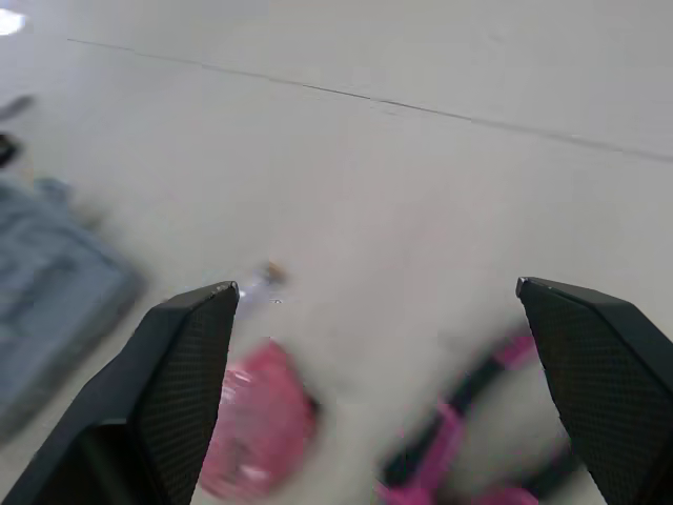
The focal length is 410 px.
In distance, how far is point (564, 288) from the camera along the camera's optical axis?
0.280ft

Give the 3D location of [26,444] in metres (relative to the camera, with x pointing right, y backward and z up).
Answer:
(-0.154, -0.202, -0.096)

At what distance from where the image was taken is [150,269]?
243mm

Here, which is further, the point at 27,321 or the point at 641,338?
the point at 27,321

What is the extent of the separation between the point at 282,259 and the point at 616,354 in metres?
0.179

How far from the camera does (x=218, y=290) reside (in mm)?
89

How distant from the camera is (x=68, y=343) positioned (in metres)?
0.226

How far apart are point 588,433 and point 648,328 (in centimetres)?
2.3

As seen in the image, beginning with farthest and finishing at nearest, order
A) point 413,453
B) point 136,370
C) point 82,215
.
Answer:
1. point 82,215
2. point 413,453
3. point 136,370

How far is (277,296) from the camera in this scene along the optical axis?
0.705 ft

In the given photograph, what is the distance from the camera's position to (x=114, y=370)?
2.40 inches

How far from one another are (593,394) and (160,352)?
0.241 ft

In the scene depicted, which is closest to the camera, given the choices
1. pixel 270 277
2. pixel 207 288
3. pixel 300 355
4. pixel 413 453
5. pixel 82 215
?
pixel 207 288

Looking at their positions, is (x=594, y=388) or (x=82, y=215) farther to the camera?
(x=82, y=215)

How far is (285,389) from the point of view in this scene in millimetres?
183

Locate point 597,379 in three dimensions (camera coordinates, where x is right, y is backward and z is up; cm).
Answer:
(4.5, -7.1, -2.2)

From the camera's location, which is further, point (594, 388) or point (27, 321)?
point (27, 321)

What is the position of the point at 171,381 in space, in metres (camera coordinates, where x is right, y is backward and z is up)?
(-0.026, -0.064, -0.020)

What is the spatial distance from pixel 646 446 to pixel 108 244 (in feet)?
0.920

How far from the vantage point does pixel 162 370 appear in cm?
6.1

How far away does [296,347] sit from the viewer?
19.6cm

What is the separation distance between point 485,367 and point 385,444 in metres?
0.049

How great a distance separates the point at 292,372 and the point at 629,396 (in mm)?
145
